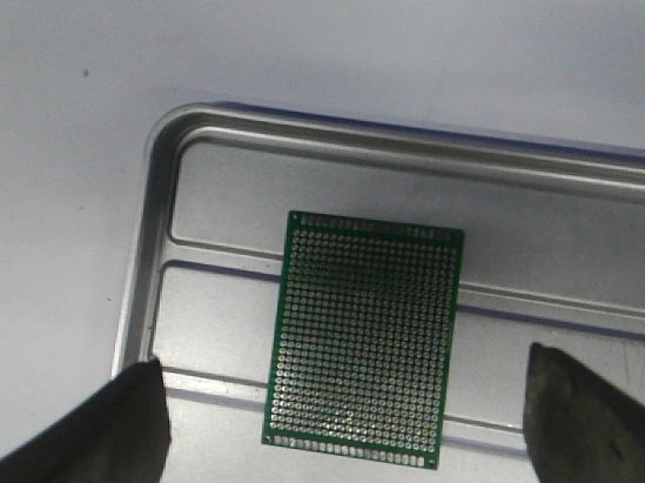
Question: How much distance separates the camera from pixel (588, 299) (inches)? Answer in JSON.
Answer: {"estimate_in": 7.5}

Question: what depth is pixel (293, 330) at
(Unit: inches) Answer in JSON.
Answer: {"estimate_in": 7.9}

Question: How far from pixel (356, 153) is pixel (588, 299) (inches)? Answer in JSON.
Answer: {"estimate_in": 3.6}

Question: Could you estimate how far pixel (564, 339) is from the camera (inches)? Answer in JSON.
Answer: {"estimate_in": 7.5}

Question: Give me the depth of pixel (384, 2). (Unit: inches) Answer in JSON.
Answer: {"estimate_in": 7.9}

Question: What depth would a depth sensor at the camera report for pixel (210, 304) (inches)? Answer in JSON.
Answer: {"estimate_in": 8.0}

